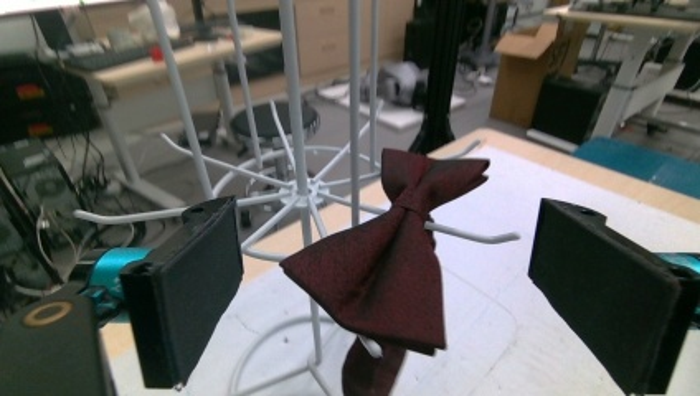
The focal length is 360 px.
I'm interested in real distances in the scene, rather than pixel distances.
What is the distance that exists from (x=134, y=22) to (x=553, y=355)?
5.720ft

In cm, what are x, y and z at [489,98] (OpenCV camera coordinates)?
(106.4, -76.4, 273.0)

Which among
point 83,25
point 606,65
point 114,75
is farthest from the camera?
point 606,65

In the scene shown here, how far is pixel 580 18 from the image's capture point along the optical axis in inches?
65.83

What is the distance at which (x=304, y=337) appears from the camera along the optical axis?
0.35 m

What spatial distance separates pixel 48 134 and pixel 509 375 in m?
2.66

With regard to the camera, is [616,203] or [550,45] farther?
[550,45]

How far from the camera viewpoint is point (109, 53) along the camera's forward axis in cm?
125.6

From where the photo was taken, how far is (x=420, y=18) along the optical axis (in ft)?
10.55

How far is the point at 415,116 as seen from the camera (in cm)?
236.9

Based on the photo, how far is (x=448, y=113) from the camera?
1.54 m

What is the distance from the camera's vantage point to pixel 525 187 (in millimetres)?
566

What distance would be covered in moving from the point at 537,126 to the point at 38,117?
2.93 metres

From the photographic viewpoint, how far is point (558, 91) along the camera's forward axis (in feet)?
6.66

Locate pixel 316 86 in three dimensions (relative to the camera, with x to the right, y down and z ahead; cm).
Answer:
(-28.1, -92.2, 296.2)

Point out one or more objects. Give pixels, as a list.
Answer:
- bow tie [388,254]

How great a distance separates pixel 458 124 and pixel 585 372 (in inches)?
86.02

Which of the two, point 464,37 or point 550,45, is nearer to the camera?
point 550,45
